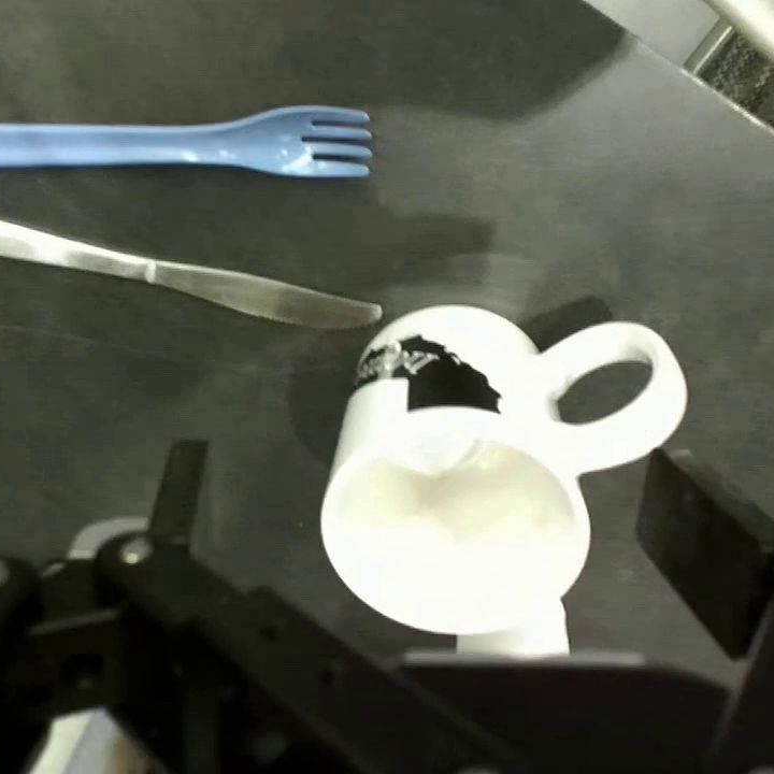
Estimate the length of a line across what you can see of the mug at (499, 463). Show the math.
Actual size ≈ 9.0 cm
Opposite edges: (351, 397), (584, 502)
Apparent size = √((584 − 351)² + (502 − 397)²) = 256 px
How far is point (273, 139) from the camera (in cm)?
31.2
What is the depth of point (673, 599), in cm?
37.9
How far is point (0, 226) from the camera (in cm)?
35.7
